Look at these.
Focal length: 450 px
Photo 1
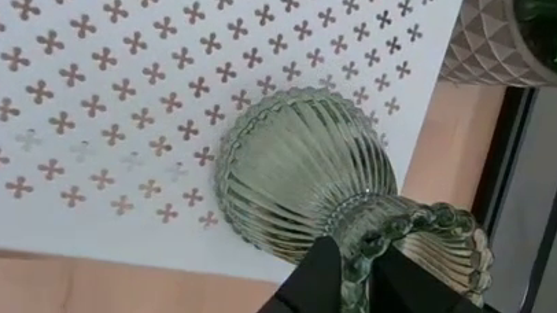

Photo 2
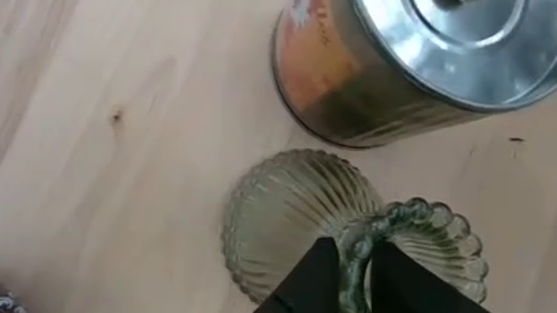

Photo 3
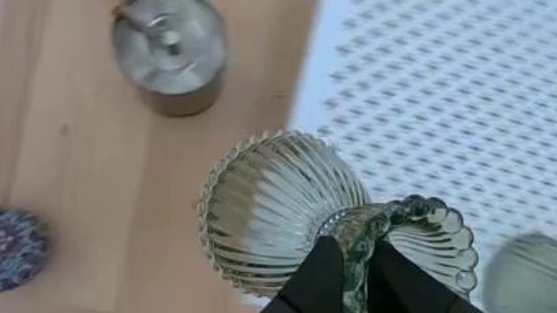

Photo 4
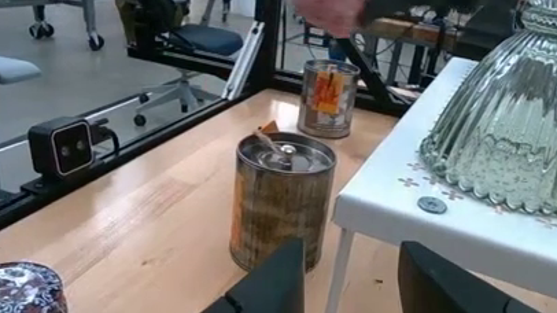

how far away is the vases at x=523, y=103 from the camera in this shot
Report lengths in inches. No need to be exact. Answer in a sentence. The z-distance from the camera to the vases at x=523, y=103 is 6 inches.
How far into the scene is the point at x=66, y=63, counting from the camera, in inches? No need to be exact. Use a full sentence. The distance from the camera to the point at x=66, y=63 comes out to 143 inches.
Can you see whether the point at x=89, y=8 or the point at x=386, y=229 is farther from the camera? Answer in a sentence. Looking at the point at x=89, y=8 and the point at x=386, y=229, the one further back is the point at x=89, y=8.
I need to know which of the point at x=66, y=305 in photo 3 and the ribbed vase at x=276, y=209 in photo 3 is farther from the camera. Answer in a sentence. Looking at the point at x=66, y=305 in photo 3 and the ribbed vase at x=276, y=209 in photo 3, the one further back is the point at x=66, y=305 in photo 3.
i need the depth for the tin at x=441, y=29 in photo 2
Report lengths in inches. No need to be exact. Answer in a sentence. The camera is separated from the tin at x=441, y=29 in photo 2 by 4 inches.
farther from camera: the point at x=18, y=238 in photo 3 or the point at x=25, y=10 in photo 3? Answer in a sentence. Ranking the point at x=18, y=238 in photo 3 and the point at x=25, y=10 in photo 3 by depth, the farther comes out as the point at x=25, y=10 in photo 3.
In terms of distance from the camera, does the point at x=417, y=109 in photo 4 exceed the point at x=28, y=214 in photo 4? no
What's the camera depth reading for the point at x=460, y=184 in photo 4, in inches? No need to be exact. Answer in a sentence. The point at x=460, y=184 in photo 4 is at a depth of 6 inches.
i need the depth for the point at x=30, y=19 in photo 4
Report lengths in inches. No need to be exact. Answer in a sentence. The point at x=30, y=19 in photo 4 is at a depth of 169 inches.
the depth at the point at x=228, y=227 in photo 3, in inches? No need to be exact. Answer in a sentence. The distance between the lens and the point at x=228, y=227 in photo 3 is 7 inches.
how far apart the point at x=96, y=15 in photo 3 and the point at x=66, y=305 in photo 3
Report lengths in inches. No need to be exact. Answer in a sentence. Going straight from the point at x=96, y=15 in photo 3 to the point at x=66, y=305 in photo 3 covers 9 inches.
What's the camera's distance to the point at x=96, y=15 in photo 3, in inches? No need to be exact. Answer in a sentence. From where the picture was taken, the point at x=96, y=15 in photo 3 is about 15 inches away.
